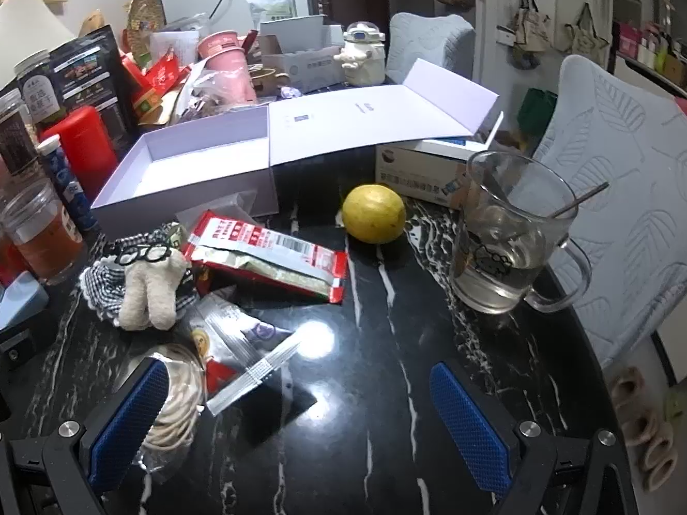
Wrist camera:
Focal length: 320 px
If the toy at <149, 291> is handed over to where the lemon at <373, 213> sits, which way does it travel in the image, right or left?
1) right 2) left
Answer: 1)
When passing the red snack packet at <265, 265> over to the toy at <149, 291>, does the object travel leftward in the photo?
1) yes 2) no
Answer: 1)
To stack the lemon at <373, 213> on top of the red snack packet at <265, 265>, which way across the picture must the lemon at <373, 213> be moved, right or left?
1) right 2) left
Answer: 2)
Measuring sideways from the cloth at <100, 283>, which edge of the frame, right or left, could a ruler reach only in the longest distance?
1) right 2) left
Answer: 1)
